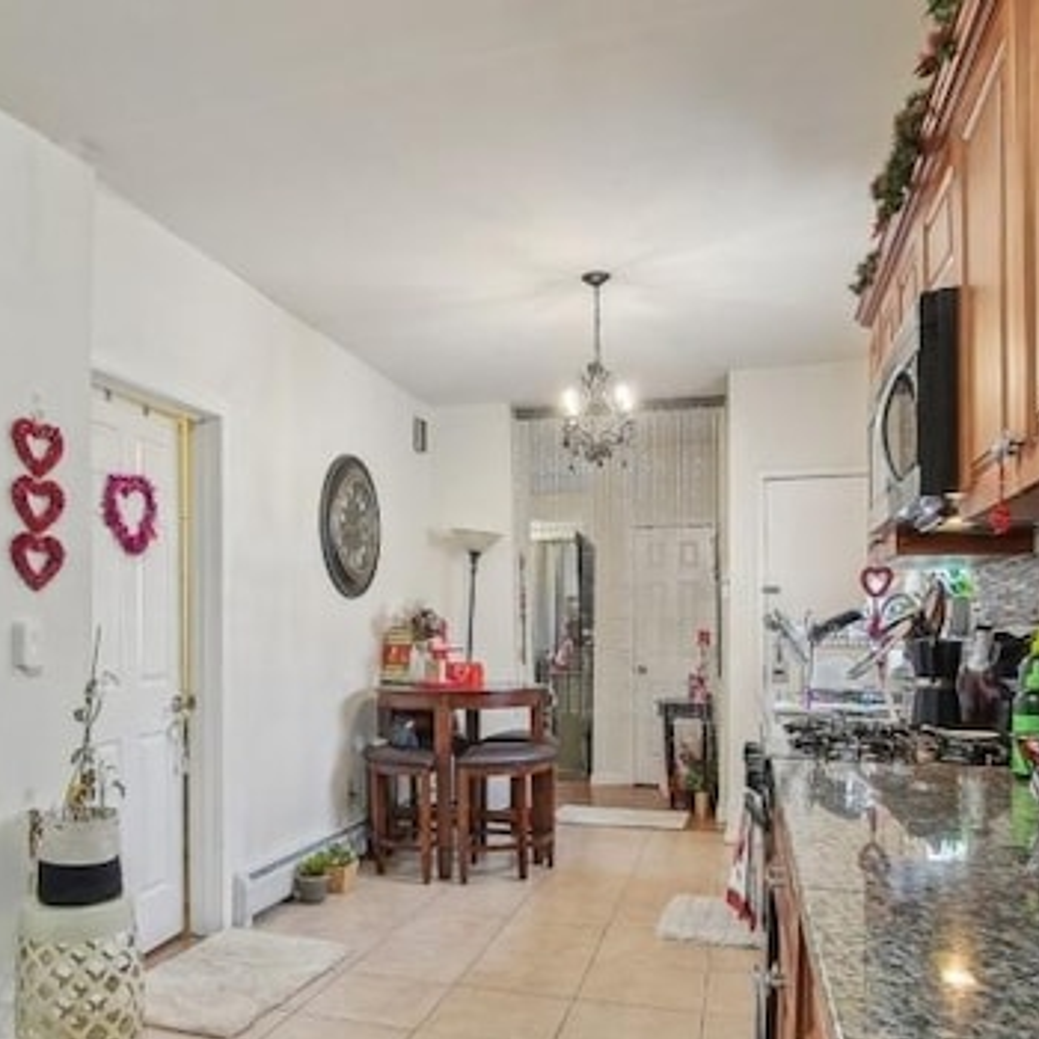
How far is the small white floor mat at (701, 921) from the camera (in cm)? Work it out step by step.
Endpoints: (657, 923), (758, 935)
True span ≈ 40.0 cm
Apparent span = sqrt((758 - 657)^2 + (935 - 923)^2) = 102 px
Focal length ≈ 940 px
Depth = focal length * true span / apparent span = 940 * 40.0 / 102 = 368.6 cm
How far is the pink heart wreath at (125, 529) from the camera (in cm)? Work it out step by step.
Endpoints: (129, 473), (129, 556)
True span ≈ 28.9 cm
Apparent span = 556 - 473 = 83 px
Depth = focal length * true span / apparent span = 940 * 28.9 / 83 = 327.3 cm
